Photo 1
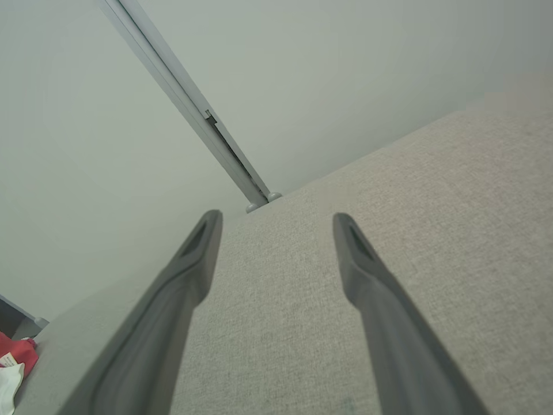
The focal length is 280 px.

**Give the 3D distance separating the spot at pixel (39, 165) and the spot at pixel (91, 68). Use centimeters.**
31

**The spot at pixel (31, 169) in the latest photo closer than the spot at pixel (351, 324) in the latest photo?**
no

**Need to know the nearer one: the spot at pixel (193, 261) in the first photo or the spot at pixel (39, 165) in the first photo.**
spot at pixel (193, 261) in the first photo

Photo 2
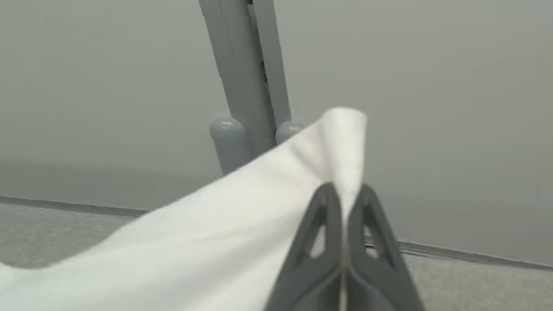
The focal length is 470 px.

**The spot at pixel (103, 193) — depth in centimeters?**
61

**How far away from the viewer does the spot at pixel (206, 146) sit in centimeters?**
51

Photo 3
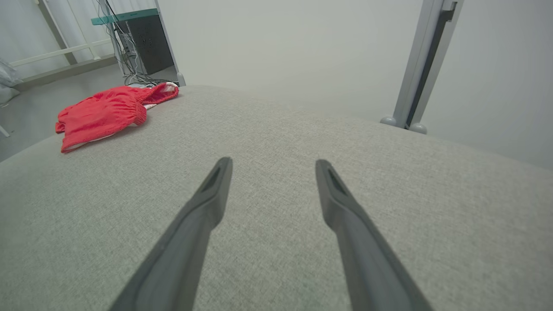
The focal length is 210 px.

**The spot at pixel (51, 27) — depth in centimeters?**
198

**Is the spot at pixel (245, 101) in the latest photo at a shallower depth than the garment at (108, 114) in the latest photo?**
no

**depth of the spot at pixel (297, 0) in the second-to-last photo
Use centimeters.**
38

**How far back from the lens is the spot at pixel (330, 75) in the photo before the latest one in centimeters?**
42

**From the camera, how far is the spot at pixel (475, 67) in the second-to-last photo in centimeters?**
36

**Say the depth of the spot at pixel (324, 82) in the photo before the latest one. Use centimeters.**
42

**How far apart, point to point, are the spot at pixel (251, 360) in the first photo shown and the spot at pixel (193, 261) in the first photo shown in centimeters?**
18

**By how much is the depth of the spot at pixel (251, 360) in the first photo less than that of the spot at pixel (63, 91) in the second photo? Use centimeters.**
29

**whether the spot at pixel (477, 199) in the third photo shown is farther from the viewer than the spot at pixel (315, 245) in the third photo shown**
yes

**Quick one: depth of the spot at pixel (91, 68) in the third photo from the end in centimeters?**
59

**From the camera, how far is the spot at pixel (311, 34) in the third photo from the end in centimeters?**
55

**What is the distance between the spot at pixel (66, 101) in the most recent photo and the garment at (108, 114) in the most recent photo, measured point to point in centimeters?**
220

